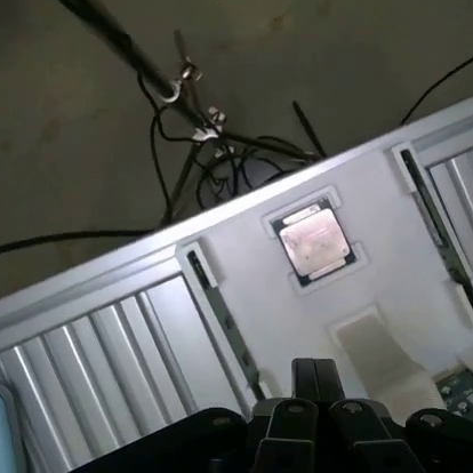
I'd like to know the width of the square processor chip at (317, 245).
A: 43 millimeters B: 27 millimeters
A: 43 millimeters
